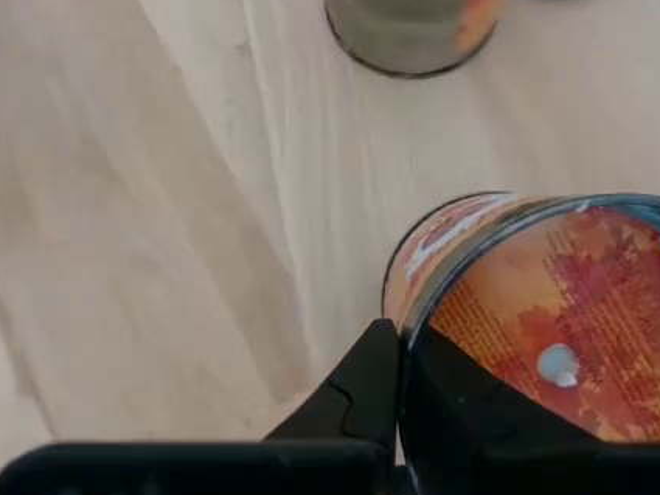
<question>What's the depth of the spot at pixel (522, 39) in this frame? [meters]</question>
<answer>0.214 m</answer>
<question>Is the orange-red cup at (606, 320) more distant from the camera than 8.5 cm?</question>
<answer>Yes</answer>
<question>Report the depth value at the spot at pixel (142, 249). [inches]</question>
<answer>14.3 in</answer>
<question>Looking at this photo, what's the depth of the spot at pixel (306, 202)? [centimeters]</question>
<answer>20.6 cm</answer>
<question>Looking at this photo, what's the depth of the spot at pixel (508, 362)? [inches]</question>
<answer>4.9 in</answer>
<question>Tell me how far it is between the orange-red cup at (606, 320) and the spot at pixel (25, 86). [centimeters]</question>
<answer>43.4 cm</answer>
